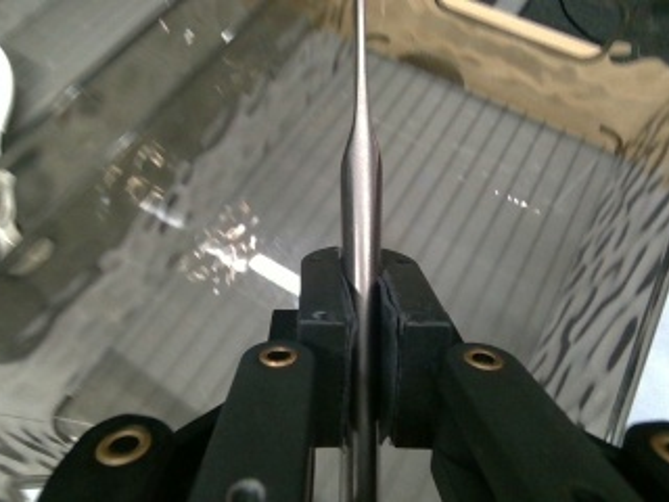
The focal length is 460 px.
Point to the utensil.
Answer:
(362, 178)

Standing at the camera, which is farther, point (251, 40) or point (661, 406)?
point (251, 40)

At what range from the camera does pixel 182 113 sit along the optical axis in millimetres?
191

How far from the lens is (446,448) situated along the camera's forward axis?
0.230 ft

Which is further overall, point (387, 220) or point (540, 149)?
point (540, 149)

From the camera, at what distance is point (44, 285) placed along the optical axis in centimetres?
17.2

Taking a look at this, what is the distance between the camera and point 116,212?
187mm

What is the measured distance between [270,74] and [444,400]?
0.208 m

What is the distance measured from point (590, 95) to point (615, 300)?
0.129 m

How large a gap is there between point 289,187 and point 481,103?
11.4 cm

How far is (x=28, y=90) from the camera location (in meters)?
0.238

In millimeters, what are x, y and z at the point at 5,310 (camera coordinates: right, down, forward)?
(-122, 22, 160)

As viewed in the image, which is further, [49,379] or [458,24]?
[458,24]

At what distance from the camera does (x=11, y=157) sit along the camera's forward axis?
0.433 ft

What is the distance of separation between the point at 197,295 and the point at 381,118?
13.0cm

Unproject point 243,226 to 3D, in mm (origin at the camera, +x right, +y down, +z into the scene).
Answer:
(-42, -11, 205)

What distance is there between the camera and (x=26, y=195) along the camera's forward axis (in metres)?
0.143

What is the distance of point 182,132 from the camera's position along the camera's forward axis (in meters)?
0.198
